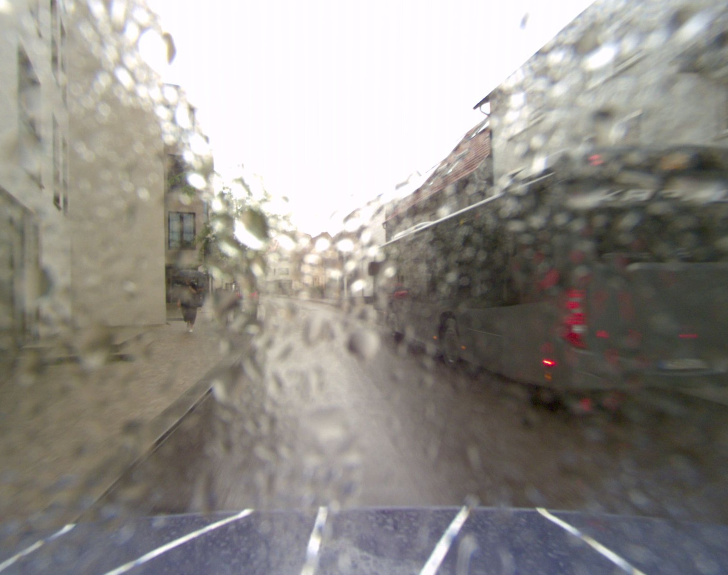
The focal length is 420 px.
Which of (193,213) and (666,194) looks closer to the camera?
(666,194)

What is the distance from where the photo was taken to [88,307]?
42.6 ft

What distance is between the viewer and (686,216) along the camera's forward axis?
186 inches

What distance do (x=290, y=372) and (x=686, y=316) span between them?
621cm

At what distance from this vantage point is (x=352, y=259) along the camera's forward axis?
135 feet

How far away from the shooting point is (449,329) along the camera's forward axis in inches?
308

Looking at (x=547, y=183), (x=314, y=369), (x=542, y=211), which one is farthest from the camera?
(x=314, y=369)

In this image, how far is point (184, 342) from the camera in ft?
37.3

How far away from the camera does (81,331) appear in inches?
495

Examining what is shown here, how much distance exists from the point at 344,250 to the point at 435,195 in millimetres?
23851

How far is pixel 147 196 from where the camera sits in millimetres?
13948

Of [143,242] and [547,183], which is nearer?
[547,183]

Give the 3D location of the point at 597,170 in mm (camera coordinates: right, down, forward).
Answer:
(2377, -1210, 4678)

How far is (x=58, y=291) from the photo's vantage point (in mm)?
11006

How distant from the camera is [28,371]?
7.12 meters

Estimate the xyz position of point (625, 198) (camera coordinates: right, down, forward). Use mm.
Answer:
(2590, -890, 4568)

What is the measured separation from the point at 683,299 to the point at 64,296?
14195mm

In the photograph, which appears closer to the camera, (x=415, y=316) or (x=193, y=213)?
(x=415, y=316)

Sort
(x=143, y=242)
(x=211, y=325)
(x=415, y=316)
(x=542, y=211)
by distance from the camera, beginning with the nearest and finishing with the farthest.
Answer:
(x=542, y=211) → (x=415, y=316) → (x=143, y=242) → (x=211, y=325)

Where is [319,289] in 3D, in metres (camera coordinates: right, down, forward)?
(-6.29, 0.28, 55.83)

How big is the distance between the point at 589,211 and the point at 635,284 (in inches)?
34.6

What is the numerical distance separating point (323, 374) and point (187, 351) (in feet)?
13.9

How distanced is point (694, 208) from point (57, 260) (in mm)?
13408
